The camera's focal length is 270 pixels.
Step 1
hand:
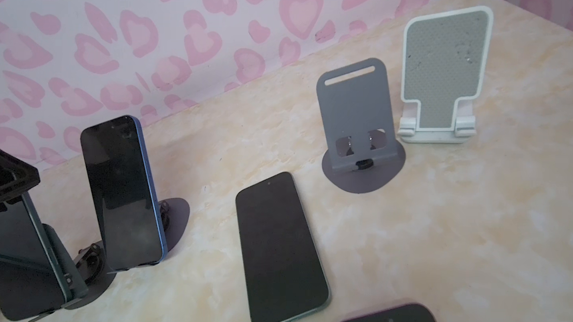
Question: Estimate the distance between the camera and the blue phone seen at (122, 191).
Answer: approx. 28 centimetres

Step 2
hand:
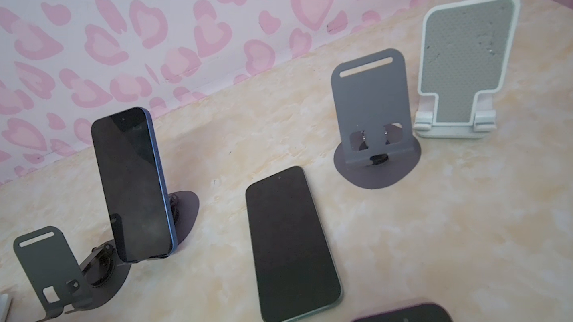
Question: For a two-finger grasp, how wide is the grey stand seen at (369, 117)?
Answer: approx. 6 centimetres

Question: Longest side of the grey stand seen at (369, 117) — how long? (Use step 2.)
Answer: approx. 11 centimetres

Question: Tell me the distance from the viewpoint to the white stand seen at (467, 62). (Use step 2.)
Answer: approx. 23 centimetres

